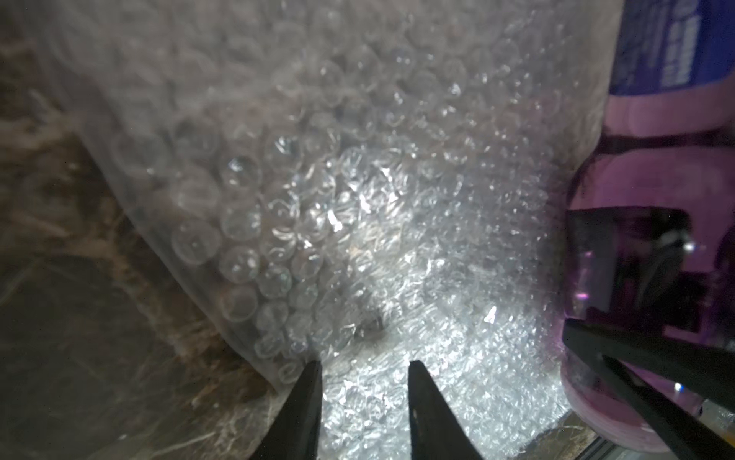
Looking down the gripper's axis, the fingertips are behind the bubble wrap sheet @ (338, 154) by 15 mm.
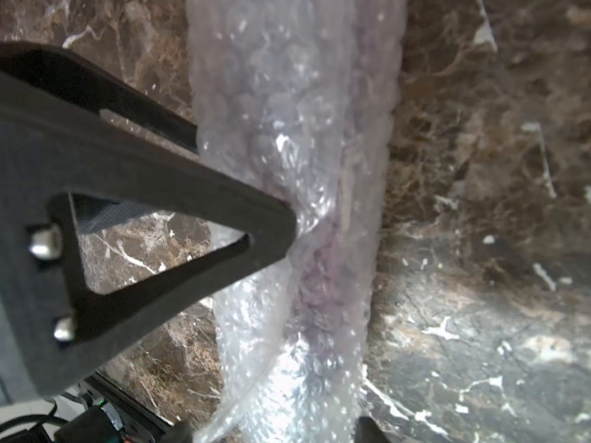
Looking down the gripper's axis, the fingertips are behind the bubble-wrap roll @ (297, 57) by 40 mm.
